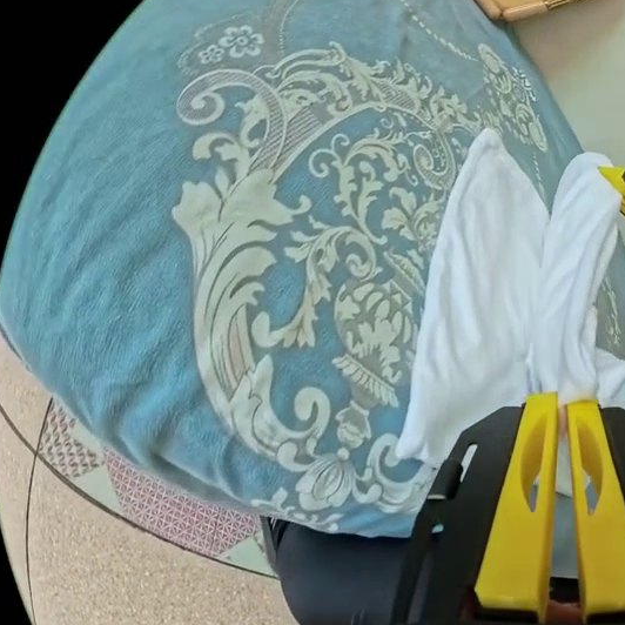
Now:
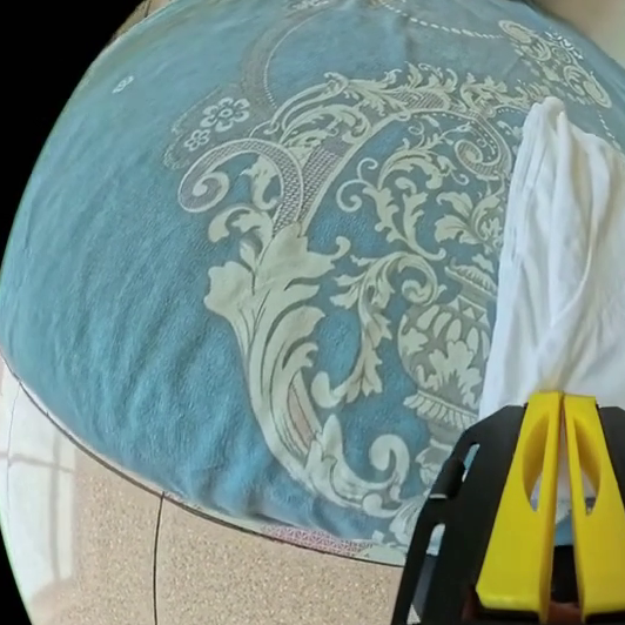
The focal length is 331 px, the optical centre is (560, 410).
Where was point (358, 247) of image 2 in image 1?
[317, 211]
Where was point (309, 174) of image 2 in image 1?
[292, 129]
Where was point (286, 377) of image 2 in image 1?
[230, 308]
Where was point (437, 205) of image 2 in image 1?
[388, 196]
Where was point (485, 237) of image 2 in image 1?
[421, 237]
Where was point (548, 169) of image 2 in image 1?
[484, 192]
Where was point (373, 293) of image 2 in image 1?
[321, 255]
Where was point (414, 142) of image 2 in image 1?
[382, 134]
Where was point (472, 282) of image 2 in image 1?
[404, 272]
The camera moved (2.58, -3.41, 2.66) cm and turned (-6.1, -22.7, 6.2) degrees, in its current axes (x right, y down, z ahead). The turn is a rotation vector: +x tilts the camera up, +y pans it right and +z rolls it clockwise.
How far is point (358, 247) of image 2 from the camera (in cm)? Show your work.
Match in image 1: (317, 211)
Lens distortion: too large to triangulate
Estimated depth ≈ 17.8 cm
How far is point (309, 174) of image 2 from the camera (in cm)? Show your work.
Match in image 1: (292, 129)
Lens distortion: too large to triangulate
Estimated depth ≈ 15.5 cm
